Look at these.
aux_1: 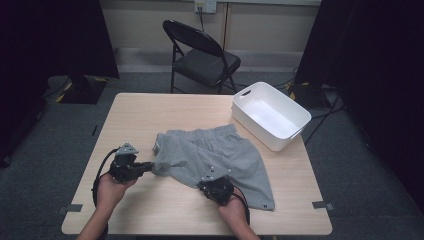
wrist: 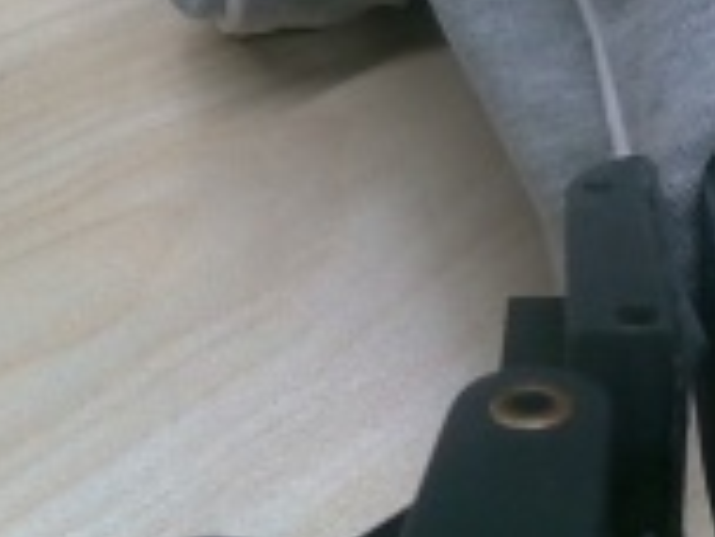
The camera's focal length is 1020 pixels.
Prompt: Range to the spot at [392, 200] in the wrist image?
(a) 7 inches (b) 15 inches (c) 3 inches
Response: a

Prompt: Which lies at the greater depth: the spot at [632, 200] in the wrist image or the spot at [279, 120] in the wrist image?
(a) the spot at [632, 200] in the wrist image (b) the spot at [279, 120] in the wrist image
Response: b

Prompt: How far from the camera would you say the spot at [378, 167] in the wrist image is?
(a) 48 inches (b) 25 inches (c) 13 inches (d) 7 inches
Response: d

